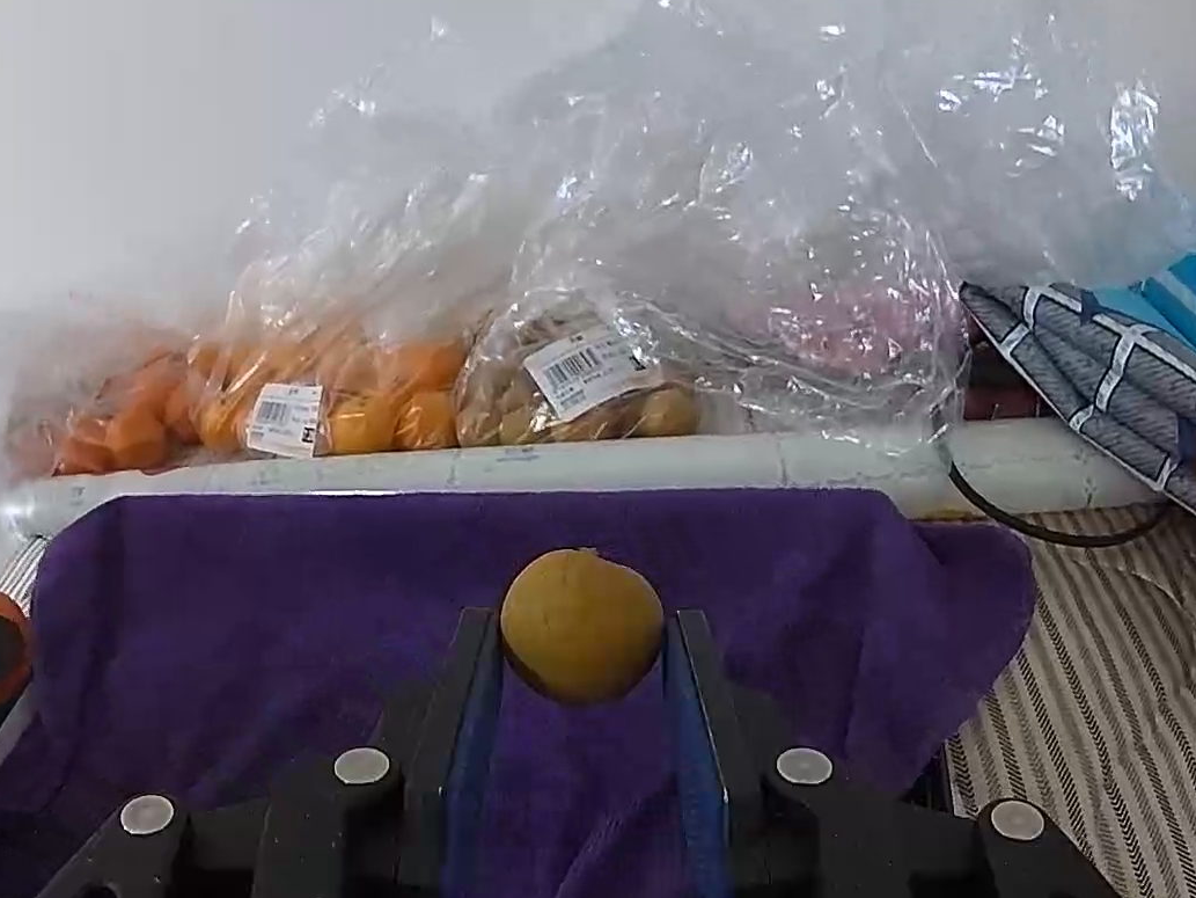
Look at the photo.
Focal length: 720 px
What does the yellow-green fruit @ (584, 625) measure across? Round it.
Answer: Roughly 0.03 m
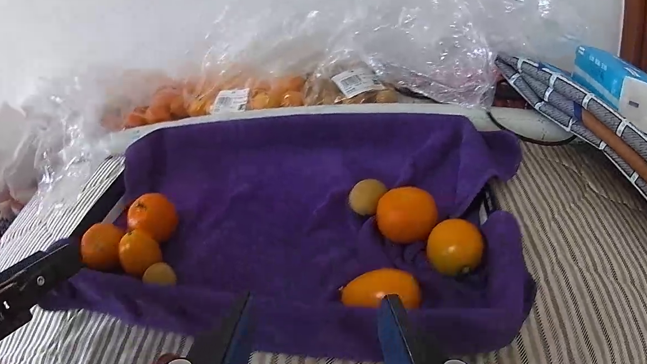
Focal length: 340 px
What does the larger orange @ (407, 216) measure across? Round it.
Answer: Roughly 0.04 m
